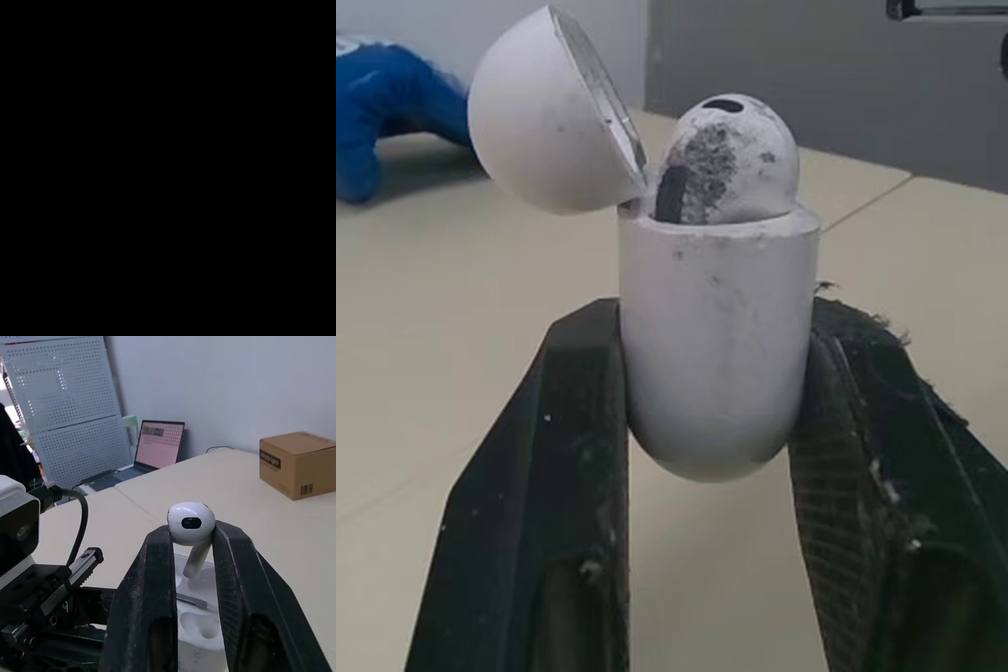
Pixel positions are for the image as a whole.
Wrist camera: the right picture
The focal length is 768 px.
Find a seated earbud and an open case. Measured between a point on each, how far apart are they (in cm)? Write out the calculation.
Seated earbud: at (723, 160), depth ~ 7.3 cm
Open case: at (716, 324), depth ~ 7.4 cm
Gap across the image ~ 1.6 cm
Depth gap = 7.4 - 7.3 = 0.1 cm
Straight-line distance = sqrt(gap across the image**2 + depth gap**2) = sqrt(1.6**2 + 0.1**2) = 1.6 cm
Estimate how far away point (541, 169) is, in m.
0.074
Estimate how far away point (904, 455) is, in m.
0.065
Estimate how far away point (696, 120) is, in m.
0.076
